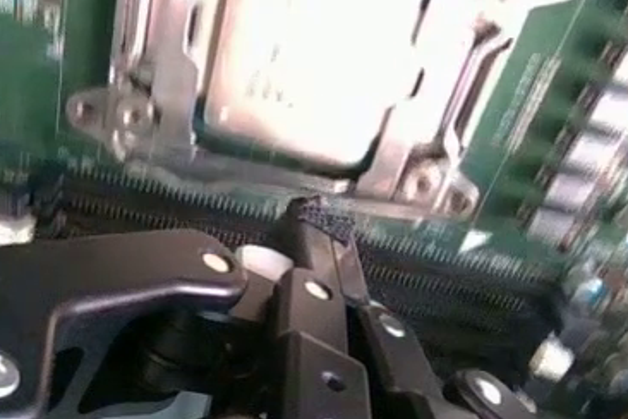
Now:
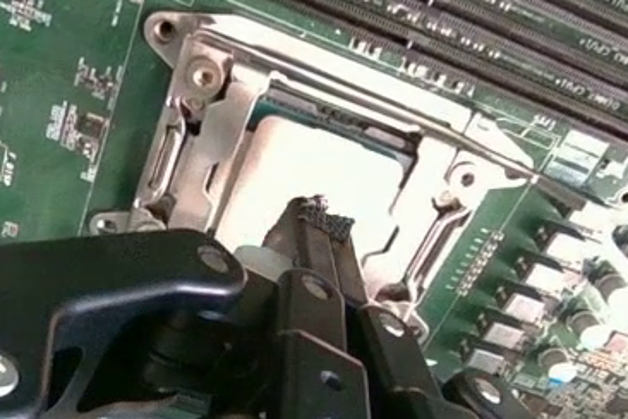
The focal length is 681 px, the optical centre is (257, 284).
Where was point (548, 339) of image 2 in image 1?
[625, 193]
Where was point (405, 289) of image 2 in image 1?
[442, 147]
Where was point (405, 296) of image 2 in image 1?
[444, 154]
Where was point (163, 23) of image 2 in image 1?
out of view
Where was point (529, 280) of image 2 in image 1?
[596, 118]
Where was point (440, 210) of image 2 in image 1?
[475, 35]
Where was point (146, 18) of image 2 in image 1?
out of view
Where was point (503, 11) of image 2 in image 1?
out of view
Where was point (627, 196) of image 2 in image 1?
out of view
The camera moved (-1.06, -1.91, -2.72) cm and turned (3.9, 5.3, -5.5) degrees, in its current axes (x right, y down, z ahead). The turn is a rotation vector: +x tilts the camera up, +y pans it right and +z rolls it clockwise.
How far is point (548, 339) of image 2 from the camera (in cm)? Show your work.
Same point in image 1: (625, 193)
Lens distortion: small
With the camera's turn undone = (625, 193) rotated by (-3.9, -5.3, 5.5) degrees = (550, 274)
Shift in y = 274 - 339 = -65 px
Pixels from centre = 274 - 284 = -10 px
Depth = (focal length × move down - pixels from centre × move ahead) / shift = (681 × (-1.91) - (-10) × (-2.72)) / (-65) = (-1300.71 - 27.2) / (-65) = -1327.91 / (-65) = 20.4 cm
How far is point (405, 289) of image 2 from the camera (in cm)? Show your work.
Same point in image 1: (442, 147)
Lens distortion: small
With the camera's turn undone = (442, 147) rotated by (-3.9, -5.3, 5.5) degrees = (384, 212)
Shift in y = 212 - 289 = -77 px
Pixels from centre = 212 - 284 = -72 px
Depth = (focal length × move down - pixels from centre × move ahead) / shift = (681 × (-1.91) - (-72) × (-2.72)) / (-77) = (-1300.71 - 195.84) / (-77) = -1496.55 / (-77) = 19.4 cm
